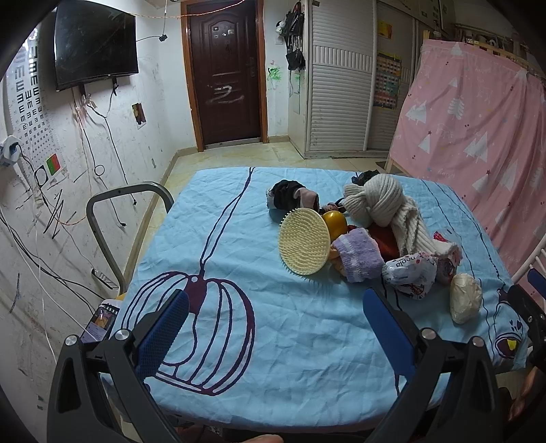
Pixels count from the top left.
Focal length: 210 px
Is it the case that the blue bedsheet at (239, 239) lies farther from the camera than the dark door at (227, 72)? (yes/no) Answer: no
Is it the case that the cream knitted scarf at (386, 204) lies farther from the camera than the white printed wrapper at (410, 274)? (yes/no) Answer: yes
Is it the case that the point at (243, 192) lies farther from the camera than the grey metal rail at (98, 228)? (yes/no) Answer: no
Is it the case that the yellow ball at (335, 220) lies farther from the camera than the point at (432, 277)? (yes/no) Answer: yes
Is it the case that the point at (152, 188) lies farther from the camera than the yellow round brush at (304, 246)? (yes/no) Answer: yes
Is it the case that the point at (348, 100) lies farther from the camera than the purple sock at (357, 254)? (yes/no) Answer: yes
